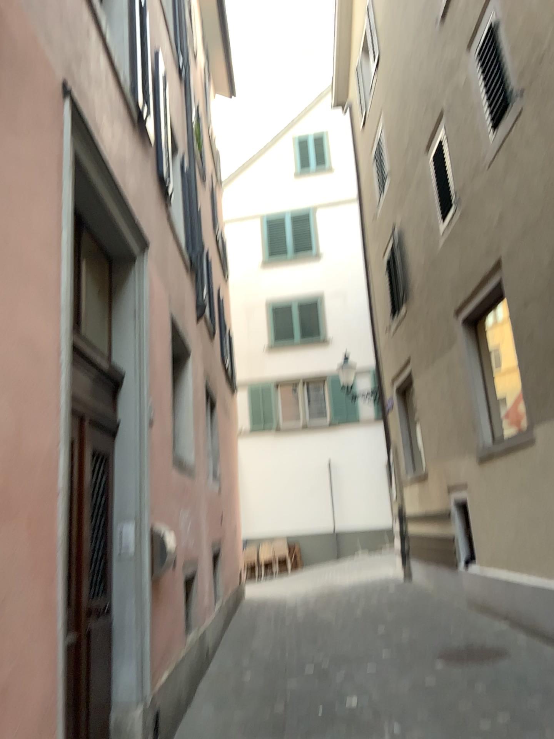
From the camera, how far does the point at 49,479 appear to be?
2.33 metres

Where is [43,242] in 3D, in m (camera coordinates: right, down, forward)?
(-0.94, -0.50, 2.49)

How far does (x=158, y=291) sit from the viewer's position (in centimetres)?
491

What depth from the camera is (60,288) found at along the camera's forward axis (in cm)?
262

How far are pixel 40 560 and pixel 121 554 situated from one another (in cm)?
152

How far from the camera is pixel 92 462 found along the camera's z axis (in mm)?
3543

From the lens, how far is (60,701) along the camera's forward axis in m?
2.30

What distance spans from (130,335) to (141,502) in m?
1.15

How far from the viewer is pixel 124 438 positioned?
12.9 feet

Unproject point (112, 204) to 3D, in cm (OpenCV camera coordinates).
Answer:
(-99, -98, 372)

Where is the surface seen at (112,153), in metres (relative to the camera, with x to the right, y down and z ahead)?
(-0.99, -1.28, 3.71)

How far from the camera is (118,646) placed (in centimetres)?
348

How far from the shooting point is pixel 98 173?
345cm

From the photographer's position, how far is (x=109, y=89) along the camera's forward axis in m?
3.82

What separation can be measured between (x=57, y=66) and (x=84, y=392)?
1.59m
